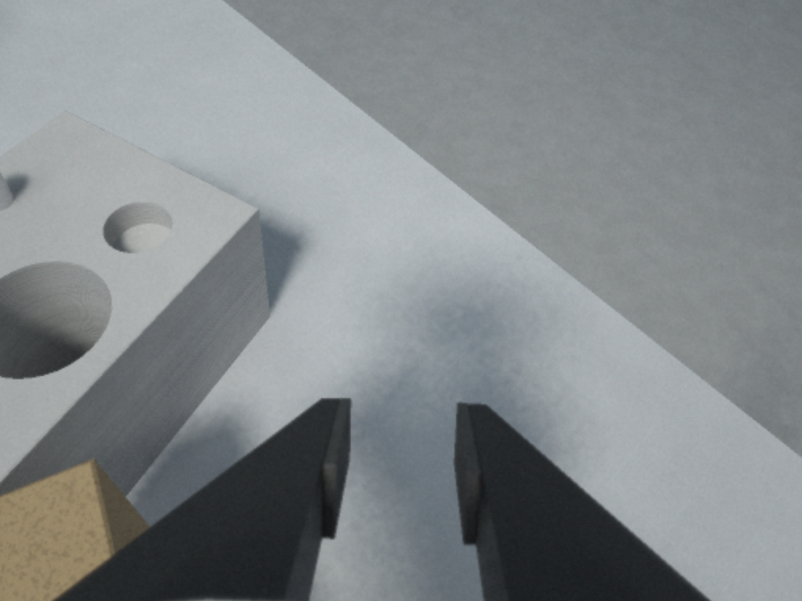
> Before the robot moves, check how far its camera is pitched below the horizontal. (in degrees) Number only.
57
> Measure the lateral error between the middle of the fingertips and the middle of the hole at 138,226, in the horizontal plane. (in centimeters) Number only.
12
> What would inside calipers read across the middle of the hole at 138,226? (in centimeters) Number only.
2
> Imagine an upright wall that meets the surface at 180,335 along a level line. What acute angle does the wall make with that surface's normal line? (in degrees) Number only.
90
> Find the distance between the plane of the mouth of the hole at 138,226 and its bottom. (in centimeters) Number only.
1
